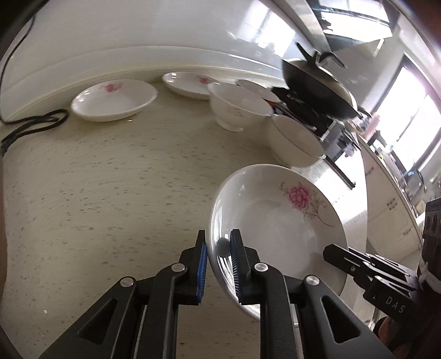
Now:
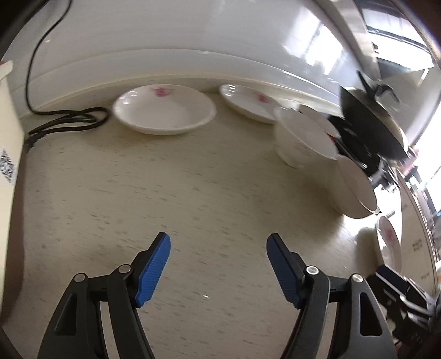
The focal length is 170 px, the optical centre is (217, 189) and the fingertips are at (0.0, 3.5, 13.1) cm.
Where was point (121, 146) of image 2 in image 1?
[80, 135]
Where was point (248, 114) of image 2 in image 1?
[188, 94]
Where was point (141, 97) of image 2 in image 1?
[94, 94]
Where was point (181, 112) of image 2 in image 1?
[128, 100]
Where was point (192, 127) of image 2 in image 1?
[136, 109]
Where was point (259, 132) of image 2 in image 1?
[200, 108]
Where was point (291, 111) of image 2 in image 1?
[226, 85]
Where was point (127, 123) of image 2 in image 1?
[83, 115]
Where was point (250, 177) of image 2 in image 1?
[190, 142]
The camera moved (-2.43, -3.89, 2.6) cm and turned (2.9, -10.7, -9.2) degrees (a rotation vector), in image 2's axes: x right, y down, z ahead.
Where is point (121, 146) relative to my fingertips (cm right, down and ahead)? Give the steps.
Match in image 1: (80, 135)
Lens distortion: too large to triangulate
Depth by eye ~ 17.9 cm
Right of the camera ~ -11.7 cm
Down from the camera ~ -5.3 cm
Offset = (right, down, depth) - fingertips = (-11.7, -5.3, 17.9) - (0.0, 3.5, 13.1) = (-11.7, -8.8, 4.8) cm
Between the fingers? no
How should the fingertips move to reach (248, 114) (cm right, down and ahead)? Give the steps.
Match in image 1: (188, 94)
Lens distortion: too large to triangulate
Depth by eye ~ 27.3 cm
Right of the camera ~ 5.4 cm
Down from the camera ~ -13.0 cm
Offset = (right, down, depth) - fingertips = (5.4, -13.0, 27.3) - (0.0, 3.5, 13.1) = (5.4, -16.5, 14.2) cm
Between the fingers? no
